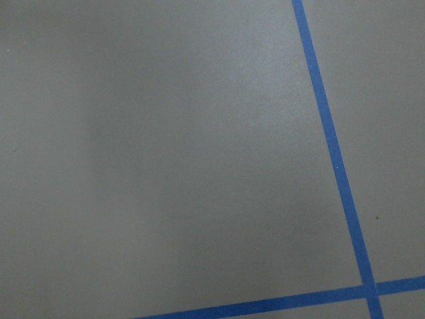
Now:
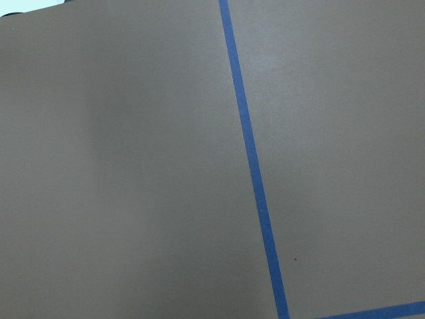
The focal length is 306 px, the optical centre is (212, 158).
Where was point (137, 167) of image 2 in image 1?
[201, 125]
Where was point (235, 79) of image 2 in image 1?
[302, 32]
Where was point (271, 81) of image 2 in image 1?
[342, 33]
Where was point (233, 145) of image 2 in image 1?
[303, 100]
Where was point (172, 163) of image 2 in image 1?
[238, 121]
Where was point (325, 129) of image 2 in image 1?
[404, 81]
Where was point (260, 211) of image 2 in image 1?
[336, 167]
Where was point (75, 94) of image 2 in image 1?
[131, 53]
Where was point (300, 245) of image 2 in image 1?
[382, 203]
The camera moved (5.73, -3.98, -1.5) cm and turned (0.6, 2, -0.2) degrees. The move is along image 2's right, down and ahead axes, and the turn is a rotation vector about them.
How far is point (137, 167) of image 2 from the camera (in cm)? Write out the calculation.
Same point in image 1: (201, 125)
Lens distortion: small
Without the rotation = (201, 125) rotated by (-0.6, -2, 0.2) degrees = (190, 128)
Shift in x = 190 − 137 = 53 px
Pixels from centre = 190 − 212 = -22 px
Depth = (focal length × move right − pixels from centre × move ahead) / shift = (306 × 5.73 − (-22) × (-1.5)) / 53 = (1753.38 − 33) / 53 = 1720.38 / 53 = 32.5 cm
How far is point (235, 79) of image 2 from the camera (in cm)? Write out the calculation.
Same point in image 1: (302, 32)
Lens distortion: small
Without the rotation = (302, 32) rotated by (-0.6, -2, 0.2) degrees = (291, 37)
Shift in x = 291 − 235 = 56 px
Pixels from centre = 291 − 212 = 79 px
Depth = (focal length × move right − pixels from centre × move ahead) / shift = (306 × 5.73 − 79 × (-1.5)) / 56 = (1753.38 − (-118.5)) / 56 = 1871.88 / 56 = 33.4 cm
